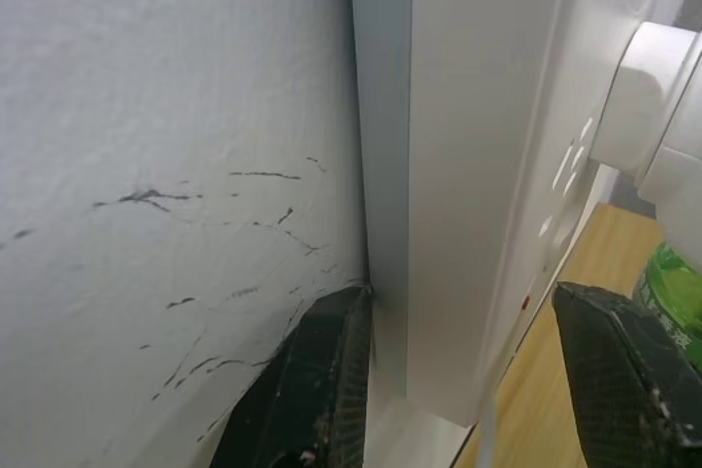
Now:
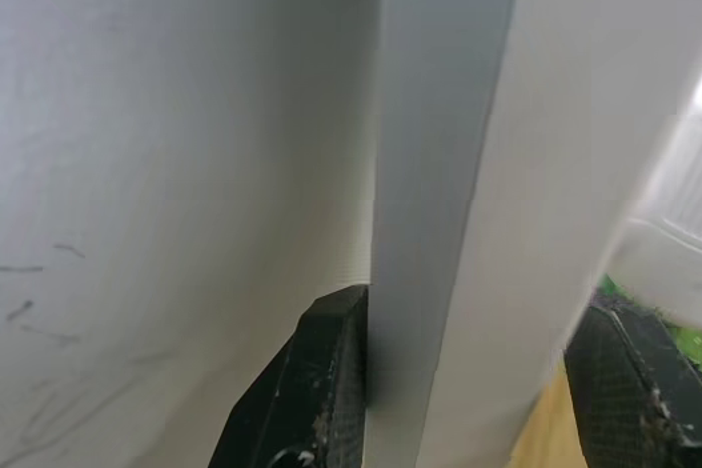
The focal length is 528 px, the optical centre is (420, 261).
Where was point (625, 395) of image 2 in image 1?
on the gripper
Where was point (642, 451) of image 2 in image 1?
on the gripper
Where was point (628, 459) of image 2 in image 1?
on the gripper
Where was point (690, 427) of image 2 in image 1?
on the gripper
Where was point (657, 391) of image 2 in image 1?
on the gripper
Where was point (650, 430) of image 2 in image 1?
on the gripper
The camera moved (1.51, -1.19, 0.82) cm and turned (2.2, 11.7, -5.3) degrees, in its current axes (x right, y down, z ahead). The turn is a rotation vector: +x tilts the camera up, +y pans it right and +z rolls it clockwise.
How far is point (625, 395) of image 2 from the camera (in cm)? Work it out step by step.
In image 1: it moves with the camera, so can't triangulate
Depth by eye ≈ 6.7 cm
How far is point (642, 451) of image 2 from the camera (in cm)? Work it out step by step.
In image 1: it moves with the camera, so can't triangulate
Depth by eye ≈ 6.3 cm
